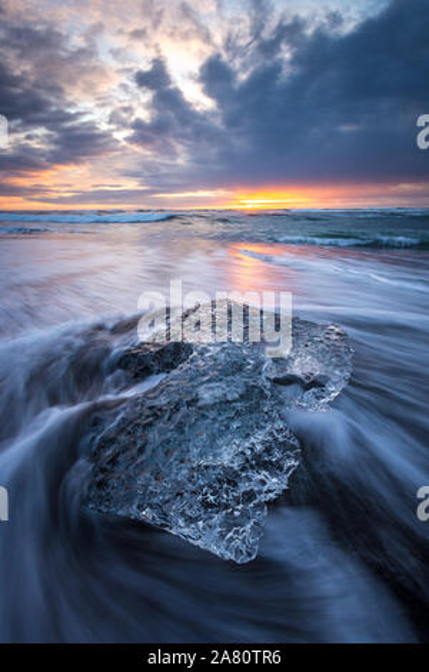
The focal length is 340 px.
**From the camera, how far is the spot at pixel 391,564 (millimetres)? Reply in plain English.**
Roughly 777 mm.

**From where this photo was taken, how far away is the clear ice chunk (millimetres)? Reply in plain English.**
Roughly 917 mm from the viewpoint.

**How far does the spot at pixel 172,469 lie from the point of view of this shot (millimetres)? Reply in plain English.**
851 mm from the camera.

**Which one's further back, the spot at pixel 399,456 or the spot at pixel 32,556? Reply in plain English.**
It would be the spot at pixel 399,456.

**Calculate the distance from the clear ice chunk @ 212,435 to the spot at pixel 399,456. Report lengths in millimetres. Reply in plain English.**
583 mm or so.

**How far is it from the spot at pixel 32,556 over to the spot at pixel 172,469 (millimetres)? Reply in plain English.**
About 384 mm apart.

